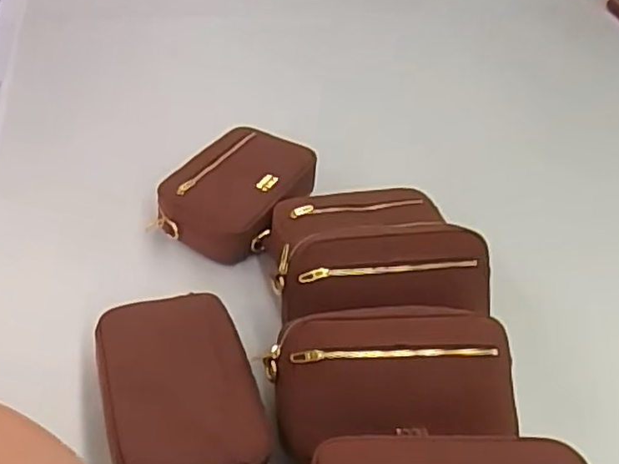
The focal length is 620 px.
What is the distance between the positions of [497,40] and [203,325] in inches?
45.51

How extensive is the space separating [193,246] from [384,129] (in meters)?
0.891

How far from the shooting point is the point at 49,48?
1359 mm

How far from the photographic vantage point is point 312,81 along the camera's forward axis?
1.410 m

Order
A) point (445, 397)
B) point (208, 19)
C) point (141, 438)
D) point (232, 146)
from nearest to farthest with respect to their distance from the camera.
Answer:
point (141, 438)
point (445, 397)
point (232, 146)
point (208, 19)

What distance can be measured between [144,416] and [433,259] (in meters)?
0.295

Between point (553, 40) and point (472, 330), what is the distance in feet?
3.557

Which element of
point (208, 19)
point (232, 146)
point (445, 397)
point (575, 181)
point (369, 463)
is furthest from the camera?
point (575, 181)

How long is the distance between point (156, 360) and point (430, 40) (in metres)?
1.189

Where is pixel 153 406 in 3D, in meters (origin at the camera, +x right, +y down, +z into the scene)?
(-0.122, 0.137, 0.467)

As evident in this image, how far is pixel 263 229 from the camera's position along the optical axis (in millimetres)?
685

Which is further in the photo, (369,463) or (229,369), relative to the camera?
(229,369)

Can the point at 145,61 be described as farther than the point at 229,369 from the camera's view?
Yes

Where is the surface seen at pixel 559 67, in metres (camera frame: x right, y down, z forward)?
(0.522, -0.350, 1.448)

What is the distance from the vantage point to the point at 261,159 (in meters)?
0.739

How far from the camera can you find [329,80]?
4.659 feet

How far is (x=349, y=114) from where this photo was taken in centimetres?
147.5

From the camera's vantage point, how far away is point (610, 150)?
1.426m

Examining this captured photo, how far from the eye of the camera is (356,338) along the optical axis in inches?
20.10

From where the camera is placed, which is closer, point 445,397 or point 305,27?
point 445,397

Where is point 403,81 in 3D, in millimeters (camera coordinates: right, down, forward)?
(209, -350, 1523)

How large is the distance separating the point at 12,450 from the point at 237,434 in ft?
0.695

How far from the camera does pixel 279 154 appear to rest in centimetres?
75.1
